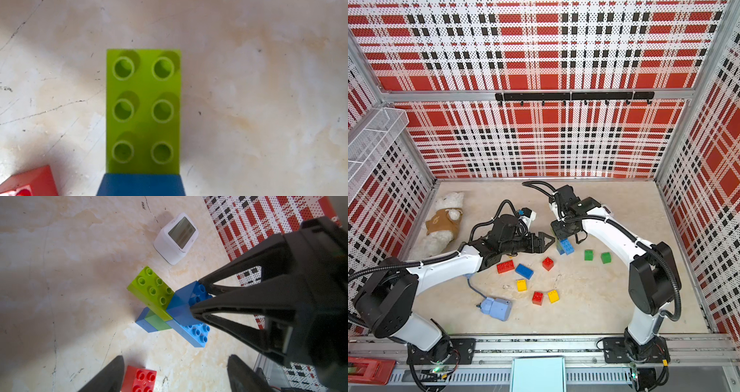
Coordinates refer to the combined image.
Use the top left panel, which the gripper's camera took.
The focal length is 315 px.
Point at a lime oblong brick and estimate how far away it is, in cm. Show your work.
Pixel: (143, 111)
Edge pixels: (106, 111), (179, 111)
Span in the image = 179 − 106 = 73 px
True span ≈ 2.9 cm
Depth = focal length × true span ÷ span in the image = 315 × 2.9 ÷ 73 = 12.5 cm
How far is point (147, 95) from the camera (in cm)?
12.8
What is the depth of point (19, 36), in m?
0.23
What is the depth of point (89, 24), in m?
0.23
